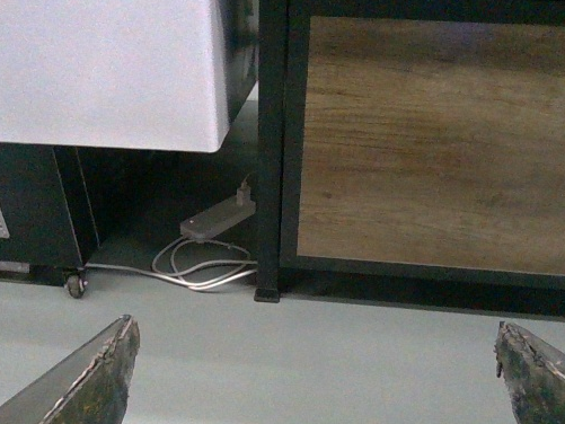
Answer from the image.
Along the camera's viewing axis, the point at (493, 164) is 29.7 inches out.
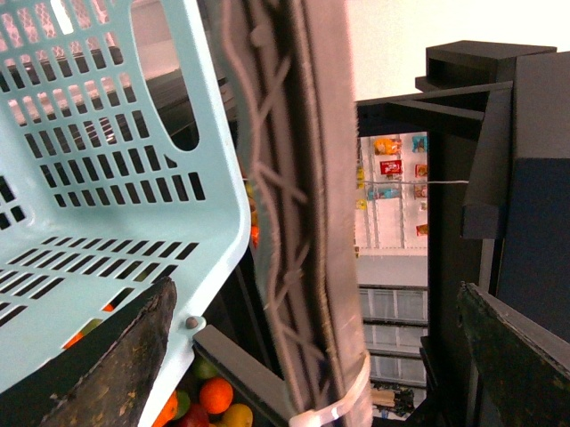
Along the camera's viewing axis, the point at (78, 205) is 12.9 inches out.
